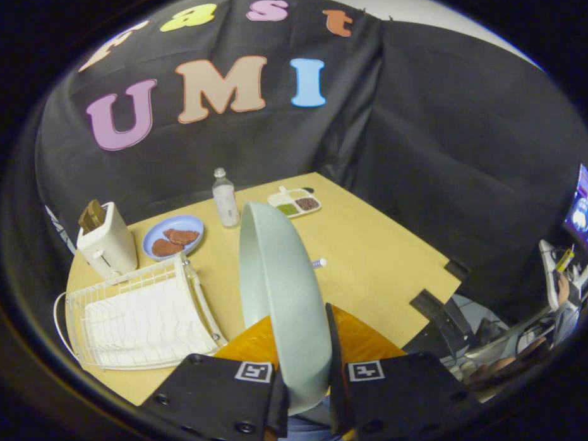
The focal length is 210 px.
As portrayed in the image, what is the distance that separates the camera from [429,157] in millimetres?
741

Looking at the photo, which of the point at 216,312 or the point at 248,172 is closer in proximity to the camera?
the point at 216,312

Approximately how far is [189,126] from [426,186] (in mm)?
1044

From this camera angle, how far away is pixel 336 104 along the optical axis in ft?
2.614

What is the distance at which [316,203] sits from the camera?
0.685 metres

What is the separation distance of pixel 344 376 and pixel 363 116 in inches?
45.32

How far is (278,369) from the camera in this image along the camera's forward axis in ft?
0.214

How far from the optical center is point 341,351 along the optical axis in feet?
0.249

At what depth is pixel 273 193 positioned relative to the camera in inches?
31.07

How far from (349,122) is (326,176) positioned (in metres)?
0.353

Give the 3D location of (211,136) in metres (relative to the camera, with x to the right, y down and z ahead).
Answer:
(-0.327, -0.378, 0.702)

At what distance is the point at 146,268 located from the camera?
0.343 metres

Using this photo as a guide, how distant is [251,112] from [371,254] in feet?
2.403

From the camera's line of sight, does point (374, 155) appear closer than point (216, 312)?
No

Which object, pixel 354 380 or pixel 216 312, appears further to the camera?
pixel 216 312

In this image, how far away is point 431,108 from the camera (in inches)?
24.80

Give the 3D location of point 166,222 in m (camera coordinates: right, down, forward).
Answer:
(-0.417, 0.001, 0.582)

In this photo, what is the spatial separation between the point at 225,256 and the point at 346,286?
0.985 feet

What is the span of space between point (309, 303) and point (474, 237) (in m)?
0.930

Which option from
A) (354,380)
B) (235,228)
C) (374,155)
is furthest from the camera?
(374,155)

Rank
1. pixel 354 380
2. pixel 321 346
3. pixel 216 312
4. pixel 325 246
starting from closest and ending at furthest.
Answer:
pixel 354 380 < pixel 321 346 < pixel 216 312 < pixel 325 246

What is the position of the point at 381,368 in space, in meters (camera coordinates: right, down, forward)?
(0.032, 0.065, 0.054)

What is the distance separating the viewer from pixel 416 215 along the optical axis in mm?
899
